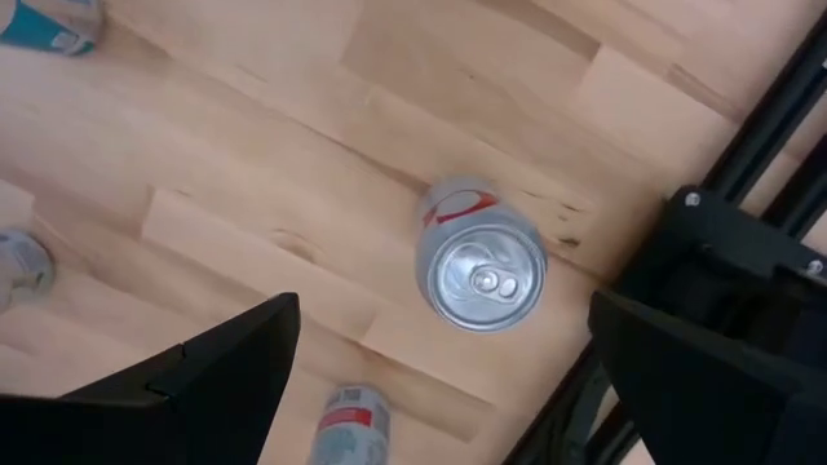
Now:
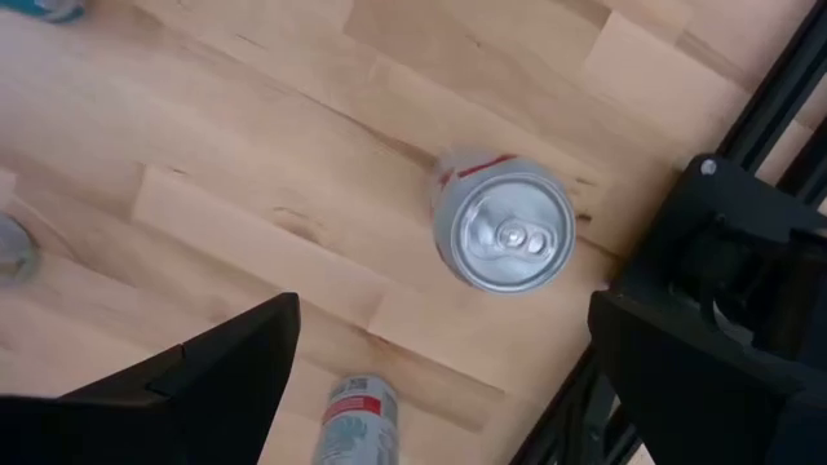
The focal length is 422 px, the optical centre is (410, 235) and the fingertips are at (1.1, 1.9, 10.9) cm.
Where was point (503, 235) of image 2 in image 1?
[477, 279]
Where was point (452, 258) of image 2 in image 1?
[430, 299]
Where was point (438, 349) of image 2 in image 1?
[429, 364]
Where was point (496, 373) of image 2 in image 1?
[485, 389]
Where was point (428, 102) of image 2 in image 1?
[421, 132]
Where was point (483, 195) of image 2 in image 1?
[460, 242]
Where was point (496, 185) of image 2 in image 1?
[473, 233]
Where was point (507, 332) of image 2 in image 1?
[495, 350]
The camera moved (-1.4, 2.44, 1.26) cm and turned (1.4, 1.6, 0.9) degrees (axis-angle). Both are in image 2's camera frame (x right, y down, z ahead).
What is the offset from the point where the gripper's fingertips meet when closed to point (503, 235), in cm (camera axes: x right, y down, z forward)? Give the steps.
In image 1: (477, 279)
Lens distortion: small
Corrected for the turn = (477, 279) rotated by (-1.4, -1.6, -0.9) degrees = (466, 288)
Disparity in y = 288 − 235 = 53 px
Pixels from centre = 288 − 235 = 53 px
Depth = (focal length × move down − pixels from centre × move ahead) / disparity = (422 × 2.44 − 53 × 1.26) / 53 = (1029.68 − 66.78) / 53 = 962.9 / 53 = 18.2 cm
Right of the camera = (x − centre x) × depth / focal length = (503 − 410) × 18.2 / 422 = 4.0 cm
Down from the camera = (y − centre y) × depth / focal length = (235 − 235) × 18.2 / 422 = 0.0 cm
Offset = (right, down, depth) − fingertips = (4.0, 0.0, 18.2) − (1.1, 1.9, 10.9) = (2.9, -1.9, 7.3) cm
Would the fingertips close on that exact spot? no
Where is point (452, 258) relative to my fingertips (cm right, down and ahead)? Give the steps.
In image 1: (430, 299)
Lens distortion: small
Corrected for the turn = (430, 299) rotated by (-1.4, -1.6, -0.9) degrees = (419, 309)
Disparity in y = 309 − 258 = 51 px
Pixels from centre = 309 − 235 = 74 px
Depth = (focal length × move down − pixels from centre × move ahead) / disparity = (422 × 2.44 − 74 × 1.26) / 51 = (1029.68 − 93.24) / 51 = 936.44 / 51 = 18.4 cm
Right of the camera = (x − centre x) × depth / focal length = (452 − 410) × 18.4 / 422 = 1.8 cm
Down from the camera = (y − centre y) × depth / focal length = (258 − 235) × 18.4 / 422 = 1.0 cm
Offset = (right, down, depth) − fingertips = (1.8, 1.0, 18.4) − (1.1, 1.9, 10.9) = (0.7, -0.9, 7.5) cm
Would the fingertips close on that exact spot? no
